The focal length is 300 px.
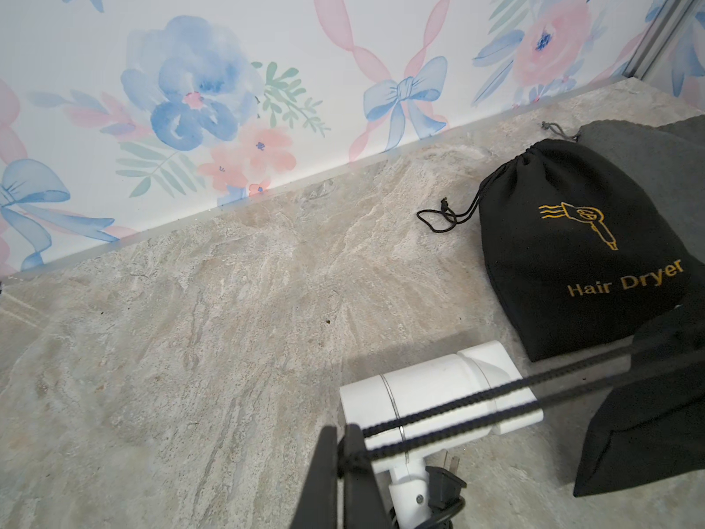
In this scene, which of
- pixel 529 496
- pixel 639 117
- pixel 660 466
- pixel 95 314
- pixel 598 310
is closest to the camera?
pixel 660 466

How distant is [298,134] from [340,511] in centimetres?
43.2

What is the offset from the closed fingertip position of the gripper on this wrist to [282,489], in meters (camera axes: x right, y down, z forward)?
(-0.058, 0.134, 0.161)

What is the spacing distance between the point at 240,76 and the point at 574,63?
591 millimetres

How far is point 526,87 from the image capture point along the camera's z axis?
1.835 feet

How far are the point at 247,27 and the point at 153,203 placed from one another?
10.36 inches

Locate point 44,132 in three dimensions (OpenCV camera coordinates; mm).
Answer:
(-360, -145, 332)

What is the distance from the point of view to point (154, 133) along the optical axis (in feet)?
1.23

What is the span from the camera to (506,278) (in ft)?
1.10

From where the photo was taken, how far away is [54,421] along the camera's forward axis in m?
0.29

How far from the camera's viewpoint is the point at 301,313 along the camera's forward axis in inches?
13.71

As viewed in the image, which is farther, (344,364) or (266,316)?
(266,316)

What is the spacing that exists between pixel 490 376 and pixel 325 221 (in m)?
0.28

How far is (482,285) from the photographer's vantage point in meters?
0.35

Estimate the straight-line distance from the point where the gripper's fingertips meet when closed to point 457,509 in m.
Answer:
0.17

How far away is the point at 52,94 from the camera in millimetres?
314

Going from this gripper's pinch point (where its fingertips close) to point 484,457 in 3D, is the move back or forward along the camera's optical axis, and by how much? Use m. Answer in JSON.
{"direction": "forward", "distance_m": 0.168}

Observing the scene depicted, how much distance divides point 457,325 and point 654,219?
0.20m

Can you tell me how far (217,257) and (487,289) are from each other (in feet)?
1.15

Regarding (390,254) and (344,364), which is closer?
(344,364)

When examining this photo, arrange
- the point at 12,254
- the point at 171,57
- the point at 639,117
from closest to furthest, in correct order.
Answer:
the point at 171,57 → the point at 12,254 → the point at 639,117

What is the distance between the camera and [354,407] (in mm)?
227

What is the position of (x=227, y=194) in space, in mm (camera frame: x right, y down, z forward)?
(-202, -106, 470)

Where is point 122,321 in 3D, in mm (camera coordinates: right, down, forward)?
(-287, 66, 354)

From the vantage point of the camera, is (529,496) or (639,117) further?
(639,117)

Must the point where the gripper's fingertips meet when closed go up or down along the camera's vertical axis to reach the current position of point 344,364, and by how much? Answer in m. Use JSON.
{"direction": "down", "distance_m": 0.048}

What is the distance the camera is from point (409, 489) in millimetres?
217
